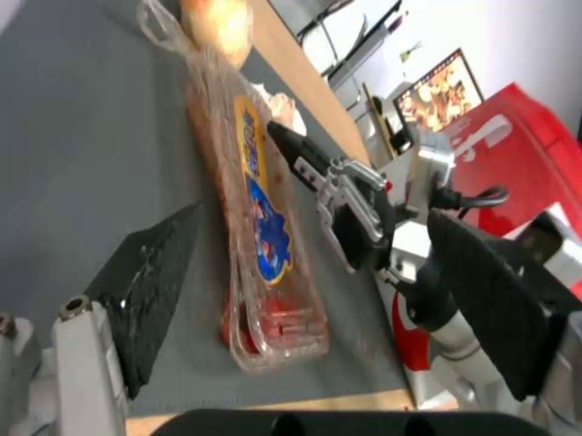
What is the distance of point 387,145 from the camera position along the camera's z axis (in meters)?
1.660

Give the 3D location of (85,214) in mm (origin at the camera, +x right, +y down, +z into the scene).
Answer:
(-109, -1, 155)

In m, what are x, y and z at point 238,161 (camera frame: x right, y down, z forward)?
(-0.039, -0.032, 0.224)

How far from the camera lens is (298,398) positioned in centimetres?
24.0

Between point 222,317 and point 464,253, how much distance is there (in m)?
0.157

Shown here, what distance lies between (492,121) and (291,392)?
36.6 cm

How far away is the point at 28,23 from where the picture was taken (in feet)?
0.554

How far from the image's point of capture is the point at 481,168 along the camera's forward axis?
0.375 m

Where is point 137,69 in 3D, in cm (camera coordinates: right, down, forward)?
(-11.9, -8.7, 22.8)

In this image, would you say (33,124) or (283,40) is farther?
(283,40)

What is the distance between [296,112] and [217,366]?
0.295m

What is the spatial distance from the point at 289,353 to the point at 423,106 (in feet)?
5.160

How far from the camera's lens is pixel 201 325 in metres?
0.189

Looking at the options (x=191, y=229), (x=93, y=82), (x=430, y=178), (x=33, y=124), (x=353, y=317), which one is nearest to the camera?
(x=191, y=229)

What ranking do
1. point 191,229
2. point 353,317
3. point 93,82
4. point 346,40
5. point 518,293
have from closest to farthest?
point 518,293, point 191,229, point 93,82, point 353,317, point 346,40

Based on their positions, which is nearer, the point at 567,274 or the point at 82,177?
the point at 82,177

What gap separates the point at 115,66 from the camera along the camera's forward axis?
211 millimetres

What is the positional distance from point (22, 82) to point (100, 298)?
140mm

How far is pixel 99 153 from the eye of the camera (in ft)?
0.573

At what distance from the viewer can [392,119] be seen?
1.746 metres

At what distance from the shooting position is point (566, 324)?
0.225ft

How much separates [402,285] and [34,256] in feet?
0.785
